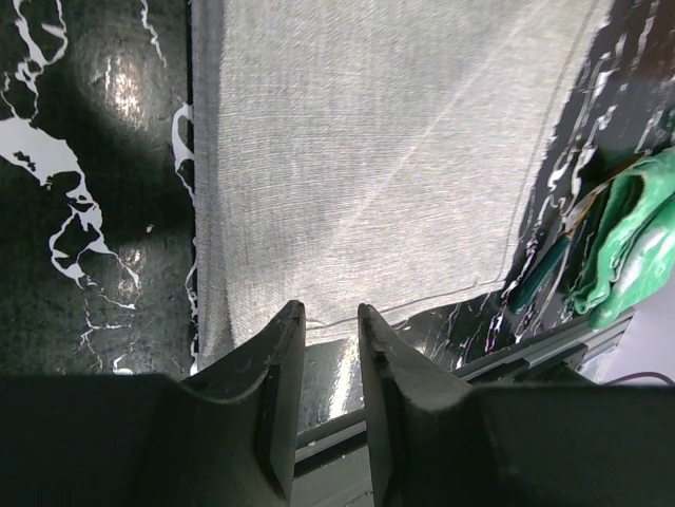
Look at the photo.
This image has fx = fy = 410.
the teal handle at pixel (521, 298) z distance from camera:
37.1 centimetres
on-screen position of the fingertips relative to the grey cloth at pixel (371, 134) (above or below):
Below
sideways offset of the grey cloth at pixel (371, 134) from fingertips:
Right: 1.7 centimetres
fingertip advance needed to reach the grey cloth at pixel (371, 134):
8.6 centimetres
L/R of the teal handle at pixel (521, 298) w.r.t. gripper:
Right
